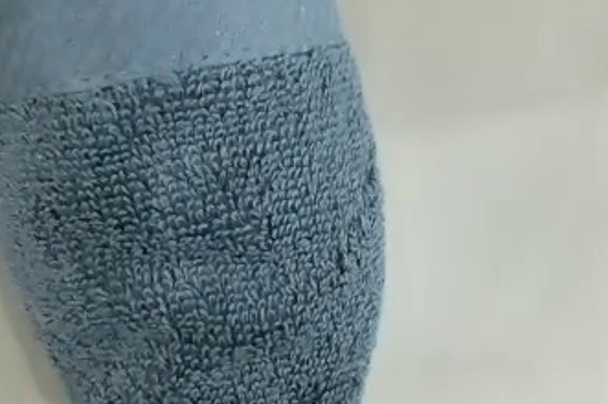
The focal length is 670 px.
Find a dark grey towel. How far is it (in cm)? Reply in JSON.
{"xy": [179, 316], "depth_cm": 10.6}
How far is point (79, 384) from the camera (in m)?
0.114
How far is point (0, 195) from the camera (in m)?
0.106
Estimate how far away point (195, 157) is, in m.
0.099
